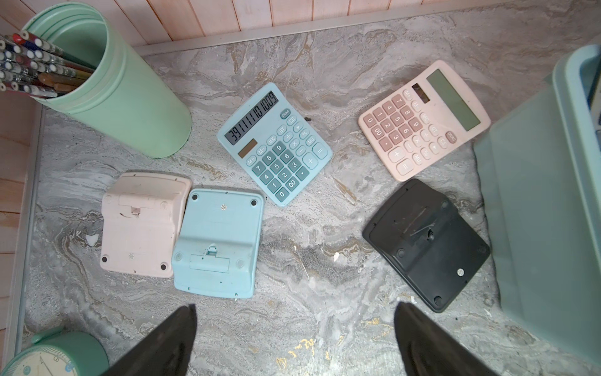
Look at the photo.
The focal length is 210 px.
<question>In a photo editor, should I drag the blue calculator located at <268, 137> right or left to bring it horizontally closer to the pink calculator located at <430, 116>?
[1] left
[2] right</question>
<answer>2</answer>
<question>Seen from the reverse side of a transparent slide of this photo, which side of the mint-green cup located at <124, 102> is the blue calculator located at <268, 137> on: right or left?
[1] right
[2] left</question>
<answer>2</answer>
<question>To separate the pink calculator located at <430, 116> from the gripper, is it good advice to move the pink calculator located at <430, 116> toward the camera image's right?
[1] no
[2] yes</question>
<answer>2</answer>
